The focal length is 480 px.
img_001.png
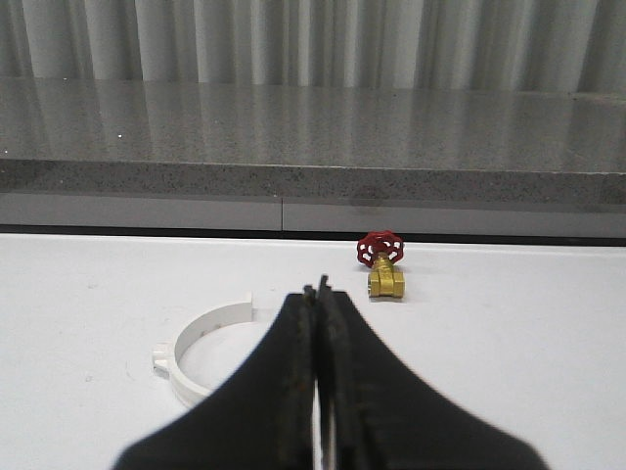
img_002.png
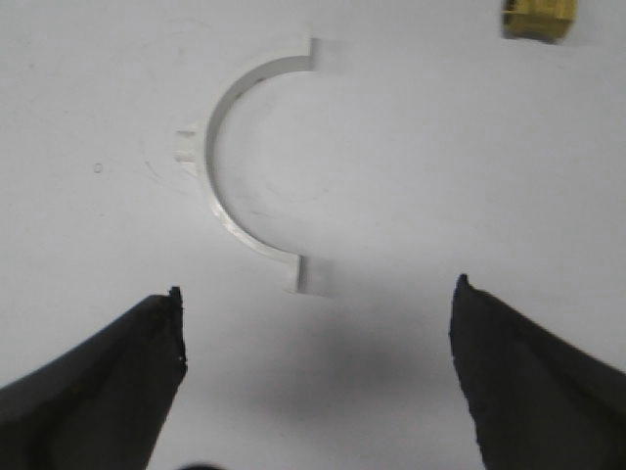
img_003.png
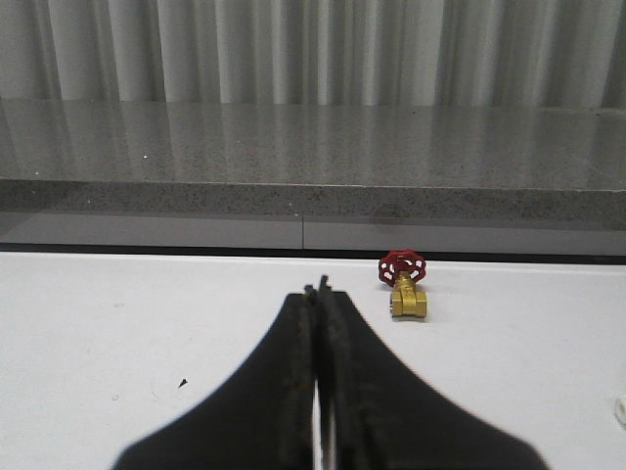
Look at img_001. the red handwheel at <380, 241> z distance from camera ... 519 mm.
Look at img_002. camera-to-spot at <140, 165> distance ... 285 mm.
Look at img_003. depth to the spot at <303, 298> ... 121 mm.
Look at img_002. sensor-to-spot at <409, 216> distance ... 281 mm.
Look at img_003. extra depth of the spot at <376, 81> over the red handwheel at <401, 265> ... 566 mm.
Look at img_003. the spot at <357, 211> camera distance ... 584 mm.
